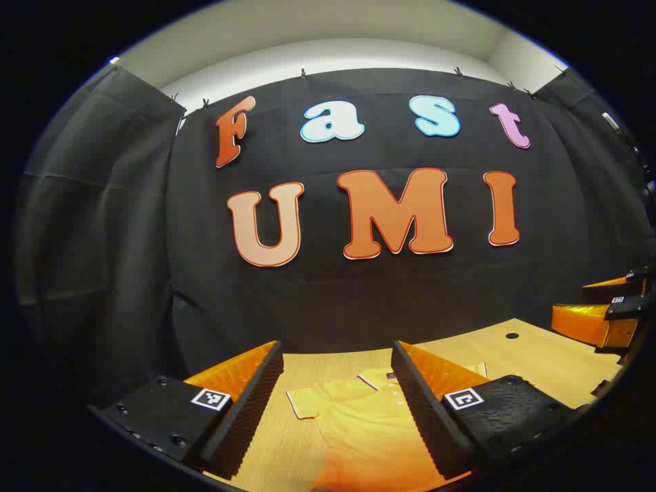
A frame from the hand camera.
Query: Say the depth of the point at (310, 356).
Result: Roughly 70.8 centimetres.
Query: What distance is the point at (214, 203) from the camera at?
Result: Roughly 77.2 centimetres.
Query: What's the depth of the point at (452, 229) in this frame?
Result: Roughly 67.0 centimetres.
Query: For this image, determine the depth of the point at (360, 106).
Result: Roughly 73.5 centimetres.
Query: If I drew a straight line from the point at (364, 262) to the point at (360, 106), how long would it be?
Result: Roughly 73.3 centimetres.
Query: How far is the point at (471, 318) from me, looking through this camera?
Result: Roughly 67.3 centimetres.
